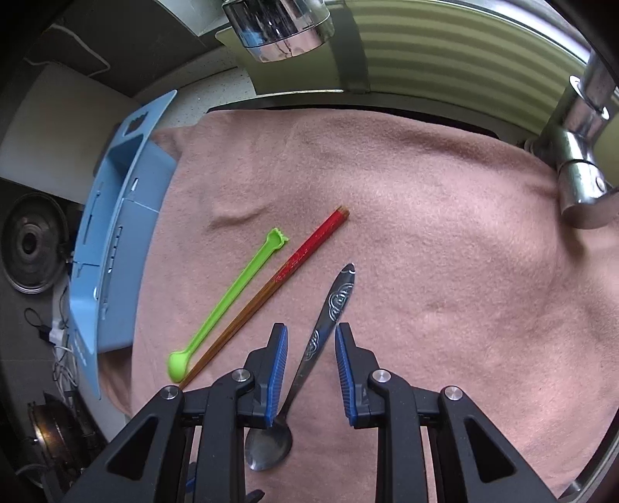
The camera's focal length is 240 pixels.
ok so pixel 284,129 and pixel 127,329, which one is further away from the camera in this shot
pixel 127,329
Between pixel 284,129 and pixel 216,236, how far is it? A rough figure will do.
about 4 inches
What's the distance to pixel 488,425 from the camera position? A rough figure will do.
about 2 inches
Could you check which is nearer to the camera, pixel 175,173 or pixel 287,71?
pixel 287,71
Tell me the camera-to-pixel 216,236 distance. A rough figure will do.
about 7 inches
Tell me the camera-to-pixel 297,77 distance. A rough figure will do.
about 8 inches
